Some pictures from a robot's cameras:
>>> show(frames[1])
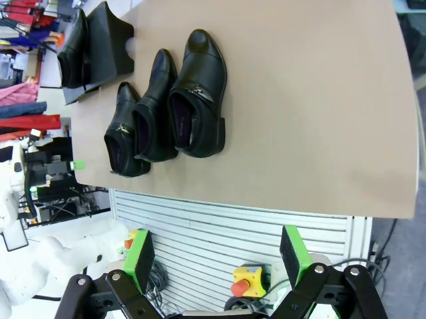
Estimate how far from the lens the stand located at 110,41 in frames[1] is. 57.4 centimetres
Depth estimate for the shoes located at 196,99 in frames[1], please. 41.2 centimetres
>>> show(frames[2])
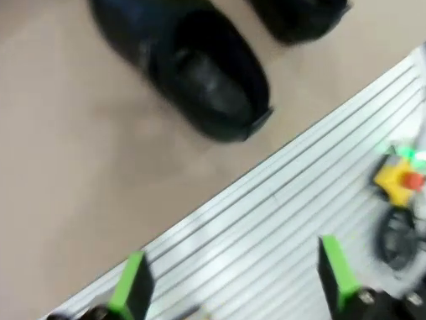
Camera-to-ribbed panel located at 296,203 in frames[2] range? 53.2 centimetres
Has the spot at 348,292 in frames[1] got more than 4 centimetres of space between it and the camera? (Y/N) Y
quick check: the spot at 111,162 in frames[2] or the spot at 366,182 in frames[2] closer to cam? the spot at 111,162 in frames[2]
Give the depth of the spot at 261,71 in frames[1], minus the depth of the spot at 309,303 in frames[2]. -15.5 centimetres
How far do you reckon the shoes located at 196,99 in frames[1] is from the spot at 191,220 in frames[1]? 45.4 centimetres
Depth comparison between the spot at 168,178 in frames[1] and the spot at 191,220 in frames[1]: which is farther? the spot at 191,220 in frames[1]
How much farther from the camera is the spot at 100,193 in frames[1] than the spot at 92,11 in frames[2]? 255.6 centimetres
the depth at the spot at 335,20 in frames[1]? 31.7 centimetres
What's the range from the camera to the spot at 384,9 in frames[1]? 25.9 centimetres
